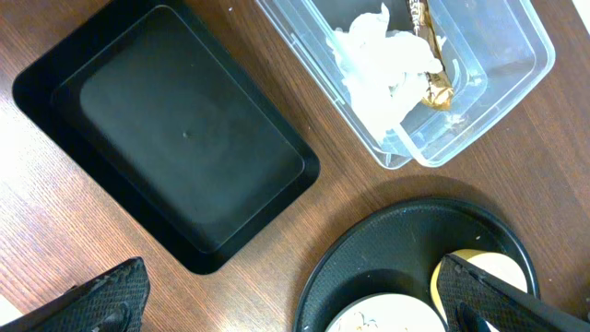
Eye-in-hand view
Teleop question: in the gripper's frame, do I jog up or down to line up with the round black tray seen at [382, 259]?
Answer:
Move the gripper down.
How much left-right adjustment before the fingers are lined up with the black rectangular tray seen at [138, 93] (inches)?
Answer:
I'd say 6.9 inches to the left.
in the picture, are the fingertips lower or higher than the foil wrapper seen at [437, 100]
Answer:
The fingertips are lower in the picture.
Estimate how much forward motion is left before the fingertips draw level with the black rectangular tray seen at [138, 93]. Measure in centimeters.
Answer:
That'd be 26.4 centimeters.
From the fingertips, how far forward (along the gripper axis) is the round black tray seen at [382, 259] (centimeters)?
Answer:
Roughly 23.3 centimeters.
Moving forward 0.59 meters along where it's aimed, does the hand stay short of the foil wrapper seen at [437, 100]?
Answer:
no
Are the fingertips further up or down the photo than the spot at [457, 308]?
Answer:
The fingertips are further up in the photo.
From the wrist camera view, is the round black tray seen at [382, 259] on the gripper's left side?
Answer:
no
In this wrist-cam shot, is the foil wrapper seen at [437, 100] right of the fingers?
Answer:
yes
